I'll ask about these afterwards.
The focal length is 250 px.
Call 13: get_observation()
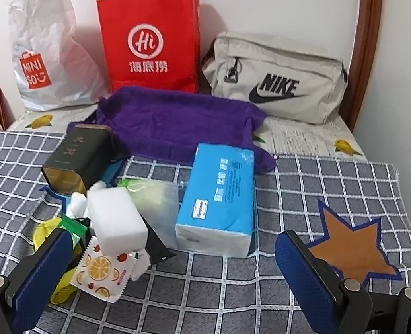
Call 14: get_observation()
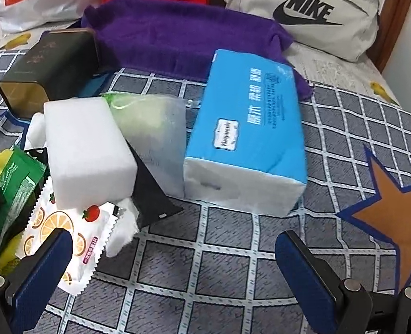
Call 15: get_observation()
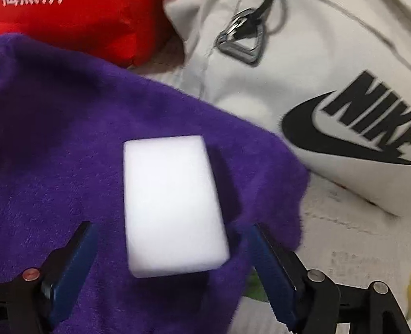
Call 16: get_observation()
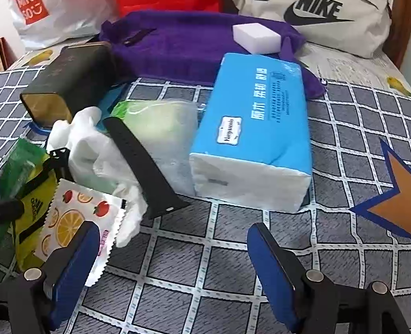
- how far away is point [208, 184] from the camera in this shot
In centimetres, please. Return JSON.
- {"answer_cm": 19.0}
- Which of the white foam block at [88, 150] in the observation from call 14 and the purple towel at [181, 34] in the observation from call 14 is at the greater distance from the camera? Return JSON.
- {"answer": "purple towel"}
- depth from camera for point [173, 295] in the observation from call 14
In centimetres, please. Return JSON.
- {"answer_cm": 15.7}
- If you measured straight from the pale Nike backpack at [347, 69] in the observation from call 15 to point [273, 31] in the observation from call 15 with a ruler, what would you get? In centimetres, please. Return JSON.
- {"answer_cm": 5.4}
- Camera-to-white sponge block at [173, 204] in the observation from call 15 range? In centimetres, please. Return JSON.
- {"answer_cm": 12.8}
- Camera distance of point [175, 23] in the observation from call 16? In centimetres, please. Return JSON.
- {"answer_cm": 43.2}
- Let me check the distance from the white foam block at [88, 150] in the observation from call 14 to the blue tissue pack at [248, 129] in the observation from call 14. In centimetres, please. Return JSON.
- {"answer_cm": 11.0}
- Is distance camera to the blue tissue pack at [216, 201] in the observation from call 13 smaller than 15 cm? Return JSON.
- {"answer": false}
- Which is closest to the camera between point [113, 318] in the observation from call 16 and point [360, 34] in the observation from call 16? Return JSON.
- {"answer": "point [113, 318] in the observation from call 16"}
